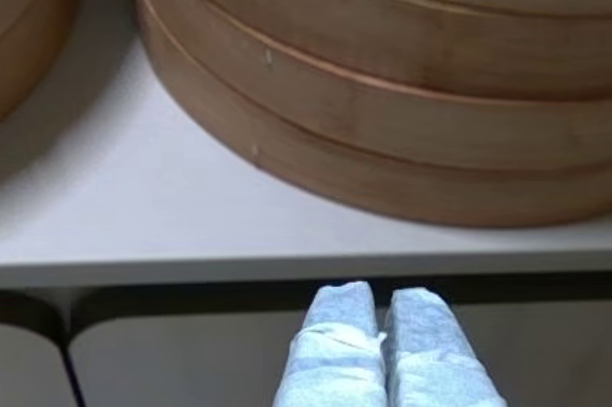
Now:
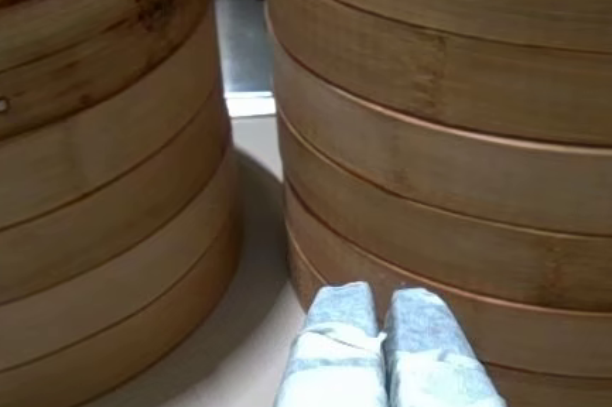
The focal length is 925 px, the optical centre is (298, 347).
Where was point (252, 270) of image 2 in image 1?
[93, 21]
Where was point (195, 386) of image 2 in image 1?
[29, 166]
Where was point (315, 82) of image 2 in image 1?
out of view
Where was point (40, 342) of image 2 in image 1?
out of view
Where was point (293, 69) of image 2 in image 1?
out of view
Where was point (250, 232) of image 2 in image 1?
out of view
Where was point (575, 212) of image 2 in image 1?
out of view
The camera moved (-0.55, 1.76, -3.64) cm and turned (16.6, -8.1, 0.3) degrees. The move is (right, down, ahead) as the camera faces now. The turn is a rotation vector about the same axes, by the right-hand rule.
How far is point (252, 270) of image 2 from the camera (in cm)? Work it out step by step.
Match in image 1: (93, 21)
Lens distortion: small
Corrected for the turn = (93, 21) rotated by (-16.6, 8.1, -0.3) degrees = (234, 306)
Parallax in y = 306 - 270 = 36 px
Pixels from centre = 306 - 347 = -41 px
Depth = (focal length × move down - pixels from centre × move ahead) / parallax = (925 × 1.76 - (-41) × (-3.64)) / 36 = (1628 - 149.24) / 36 = 1478.76 / 36 = 41.1 cm
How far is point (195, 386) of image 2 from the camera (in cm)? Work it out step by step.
Match in image 1: (29, 166)
Lens distortion: small
Corrected for the turn = (29, 166) rotated by (-16.6, 8.1, -0.3) degrees = (169, 439)
Parallax in y = 439 - 386 = 53 px
Pixels from centre = 439 - 347 = 92 px
Depth = (focal length × move down - pixels from centre × move ahead) / parallax = (925 × 1.76 - 92 × (-3.64)) / 53 = (1628 - (-334.88)) / 53 = 1962.88 / 53 = 37.0 cm
